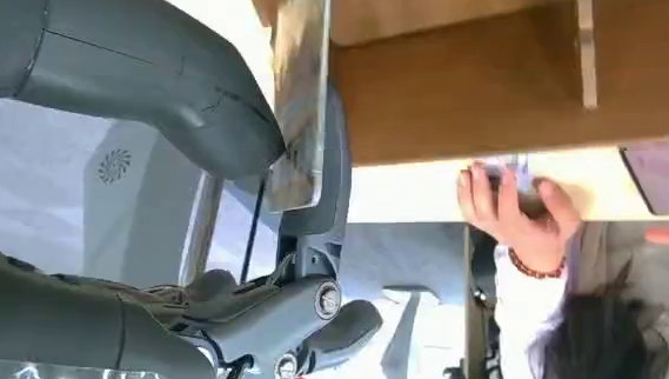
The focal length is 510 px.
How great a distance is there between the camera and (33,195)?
2.833 metres

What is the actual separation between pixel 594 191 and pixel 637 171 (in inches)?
2.32

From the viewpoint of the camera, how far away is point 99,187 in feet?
3.804

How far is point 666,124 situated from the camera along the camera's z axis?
0.535 ft

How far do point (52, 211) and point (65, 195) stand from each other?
0.959 ft

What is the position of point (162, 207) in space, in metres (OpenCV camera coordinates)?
(-0.411, 0.043, 1.173)

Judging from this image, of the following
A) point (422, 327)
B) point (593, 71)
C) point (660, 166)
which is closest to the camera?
point (593, 71)

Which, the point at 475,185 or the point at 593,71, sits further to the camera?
the point at 475,185

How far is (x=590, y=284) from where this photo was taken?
69.8cm

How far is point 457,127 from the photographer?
0.182 metres

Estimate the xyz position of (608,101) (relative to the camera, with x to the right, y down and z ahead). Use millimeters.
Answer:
(85, -28, 171)

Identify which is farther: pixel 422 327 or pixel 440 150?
pixel 422 327

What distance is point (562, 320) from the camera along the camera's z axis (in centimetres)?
69.3

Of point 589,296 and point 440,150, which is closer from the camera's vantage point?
point 440,150

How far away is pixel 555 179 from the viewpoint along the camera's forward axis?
0.492 m

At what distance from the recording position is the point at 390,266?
11.014 feet

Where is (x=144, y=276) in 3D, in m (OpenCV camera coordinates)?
(-0.433, 0.196, 1.108)

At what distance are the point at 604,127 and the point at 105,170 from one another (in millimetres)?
1198

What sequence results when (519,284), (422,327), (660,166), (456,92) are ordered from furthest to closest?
(422,327) → (519,284) → (660,166) → (456,92)

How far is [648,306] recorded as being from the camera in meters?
0.661

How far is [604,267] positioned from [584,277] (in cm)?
2.7

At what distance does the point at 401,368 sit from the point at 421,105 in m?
3.555

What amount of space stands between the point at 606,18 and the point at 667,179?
0.325 m
